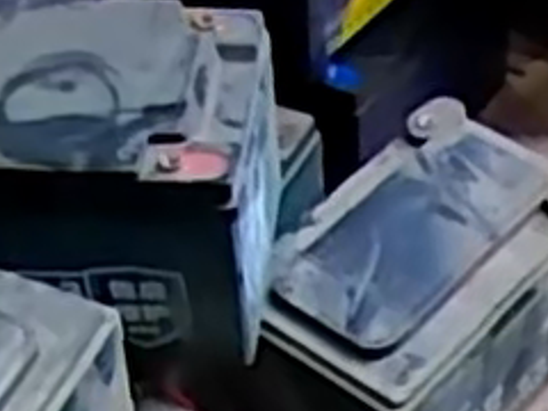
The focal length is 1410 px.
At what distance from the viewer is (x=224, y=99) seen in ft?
1.649

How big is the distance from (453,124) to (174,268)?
7.04 inches

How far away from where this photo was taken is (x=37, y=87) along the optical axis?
497mm

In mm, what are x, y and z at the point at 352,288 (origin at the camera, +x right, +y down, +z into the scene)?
(31, 33, 558)

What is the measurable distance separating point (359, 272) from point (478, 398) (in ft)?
0.233

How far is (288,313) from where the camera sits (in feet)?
1.820

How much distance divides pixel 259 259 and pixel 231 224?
0.052 m

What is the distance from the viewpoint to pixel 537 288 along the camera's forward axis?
1.866 feet

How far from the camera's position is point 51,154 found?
47.4 centimetres

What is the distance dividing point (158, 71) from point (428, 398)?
0.159 meters

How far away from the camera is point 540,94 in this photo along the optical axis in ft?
2.549

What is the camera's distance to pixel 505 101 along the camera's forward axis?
77.7 cm

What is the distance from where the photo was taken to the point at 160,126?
1.587ft

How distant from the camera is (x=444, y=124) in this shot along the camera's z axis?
2.036 ft

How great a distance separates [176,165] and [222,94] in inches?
1.69

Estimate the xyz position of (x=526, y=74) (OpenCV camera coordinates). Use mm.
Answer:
(142, -74, 789)

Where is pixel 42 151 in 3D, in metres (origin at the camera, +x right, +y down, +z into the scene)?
(-0.075, -0.018, 0.474)
